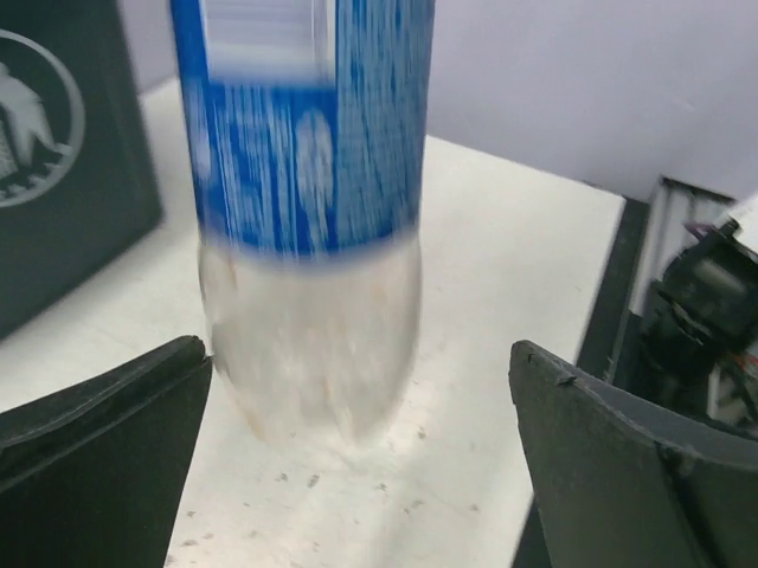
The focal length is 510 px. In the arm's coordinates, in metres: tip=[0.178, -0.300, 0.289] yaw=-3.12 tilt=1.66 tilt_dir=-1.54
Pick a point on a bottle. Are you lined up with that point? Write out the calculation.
Bottle: at (304, 70)
Going straight down, the gripper lands at: (356, 348)
Offset right in the picture ≈ -0.011 m
Offset up in the picture ≈ -0.001 m
Picture right, in the arm's axes = (cos(yaw), sin(yaw)) = (cos(-3.12), sin(-3.12)) = (-1.000, -0.022)
Picture up, in the arm's axes = (-sin(yaw), cos(yaw)) = (0.022, -1.000)
Move = offset right * picture right + offset up * picture up = -0.011 * (-1.000, -0.022) + (-0.001) * (0.022, -1.000) = (0.011, 0.001) m
New position = tip + move = (0.178, -0.300) + (0.011, 0.001) = (0.189, -0.299) m
Length of the move = sqrt(0.011^2 + 0.001^2) = 0.011 m
Lined up (within 0.02 m)? 0.011 < 0.02, so yes
